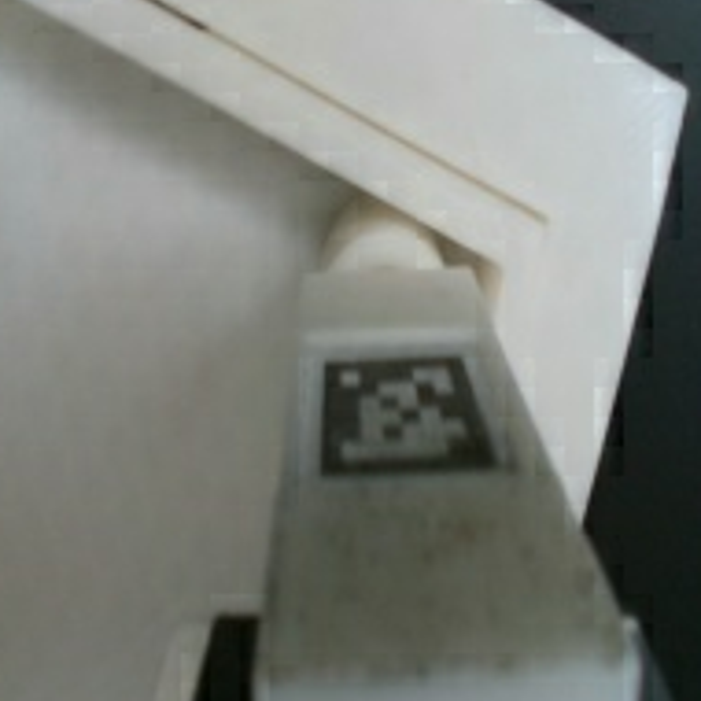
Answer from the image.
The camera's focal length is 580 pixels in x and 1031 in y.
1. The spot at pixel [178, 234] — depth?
14.1 centimetres
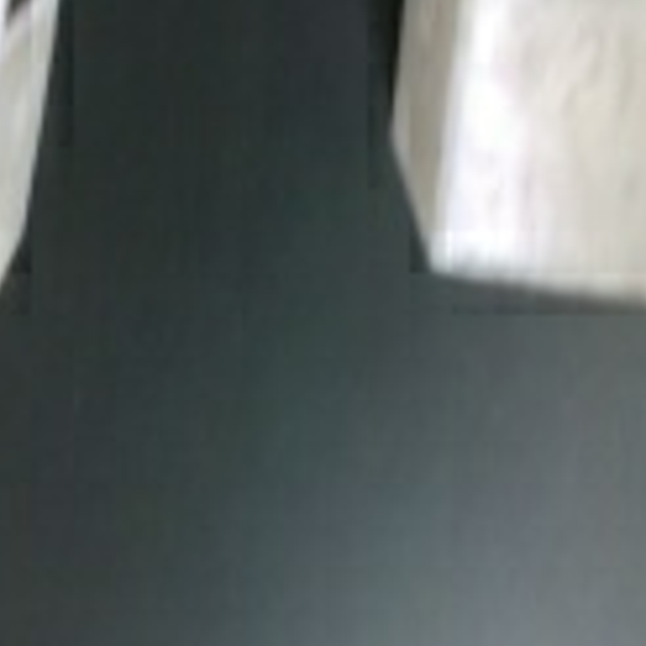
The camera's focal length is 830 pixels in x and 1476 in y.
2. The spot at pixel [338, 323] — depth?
12.7 centimetres
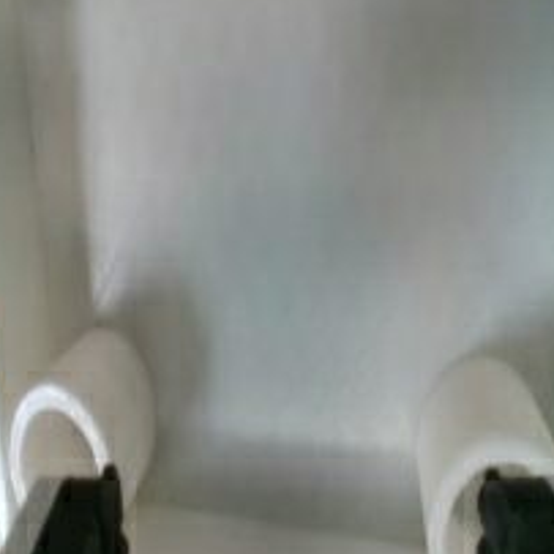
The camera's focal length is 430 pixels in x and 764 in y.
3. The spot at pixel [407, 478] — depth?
12.9 centimetres
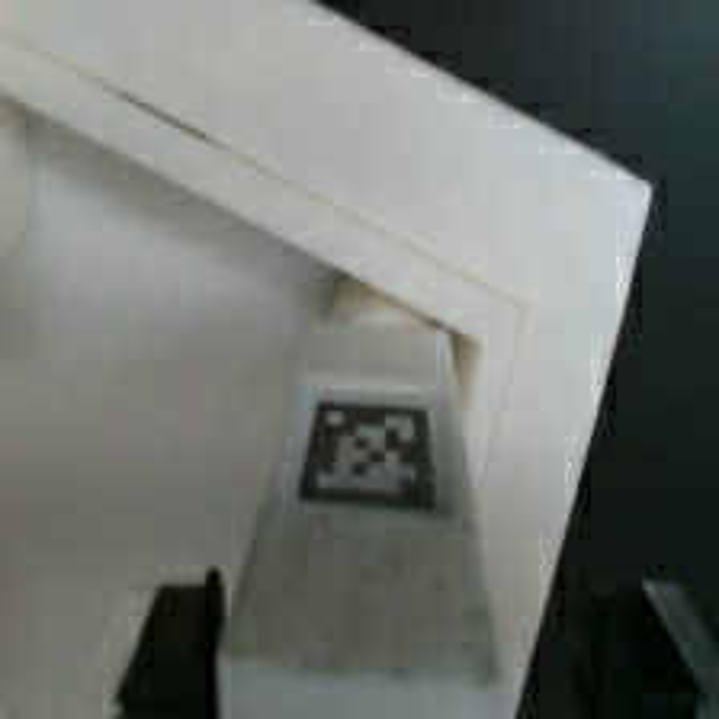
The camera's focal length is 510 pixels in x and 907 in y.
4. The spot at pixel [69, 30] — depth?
10.4 centimetres
